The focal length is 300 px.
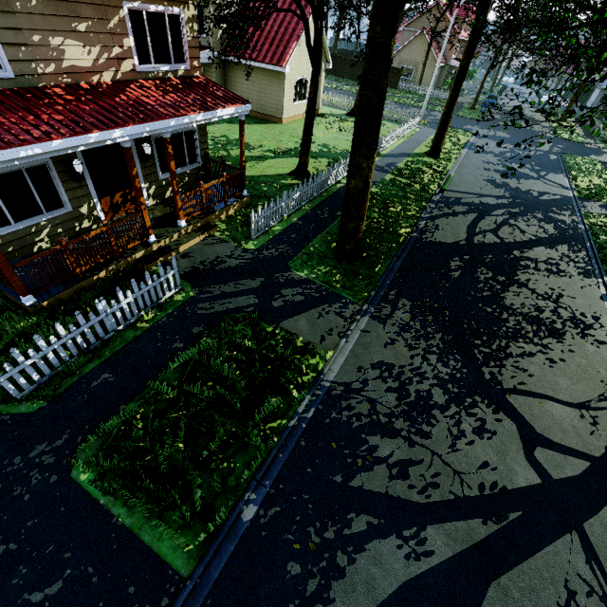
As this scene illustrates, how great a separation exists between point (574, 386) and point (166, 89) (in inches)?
530

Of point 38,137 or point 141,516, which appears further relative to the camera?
point 38,137

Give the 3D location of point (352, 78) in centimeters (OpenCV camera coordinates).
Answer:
(700, -3229, 4350)

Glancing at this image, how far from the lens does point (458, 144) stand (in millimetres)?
24062

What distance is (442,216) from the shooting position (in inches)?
548

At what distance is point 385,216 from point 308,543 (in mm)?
11796

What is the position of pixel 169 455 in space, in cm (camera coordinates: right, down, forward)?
(-232, 263, 524)

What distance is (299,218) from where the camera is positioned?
12.0 metres

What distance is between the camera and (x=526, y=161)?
74.0ft

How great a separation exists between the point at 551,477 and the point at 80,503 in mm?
8282

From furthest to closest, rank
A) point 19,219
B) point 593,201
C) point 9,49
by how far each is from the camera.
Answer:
point 593,201, point 19,219, point 9,49

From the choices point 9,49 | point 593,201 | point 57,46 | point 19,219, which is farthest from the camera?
point 593,201

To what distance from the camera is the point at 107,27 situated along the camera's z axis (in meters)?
7.46

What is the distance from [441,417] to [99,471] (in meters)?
6.50

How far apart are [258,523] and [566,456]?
622cm

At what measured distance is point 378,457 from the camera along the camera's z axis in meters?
5.75

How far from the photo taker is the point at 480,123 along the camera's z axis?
31500 millimetres

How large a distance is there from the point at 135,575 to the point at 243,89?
26.1 m

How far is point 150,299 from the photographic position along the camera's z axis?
25.9 ft

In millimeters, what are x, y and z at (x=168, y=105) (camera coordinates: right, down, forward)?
(-3597, -5263, 8078)

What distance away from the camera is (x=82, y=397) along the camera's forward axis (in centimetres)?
584

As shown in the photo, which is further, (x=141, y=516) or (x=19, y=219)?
(x=19, y=219)

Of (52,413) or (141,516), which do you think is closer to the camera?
(141,516)
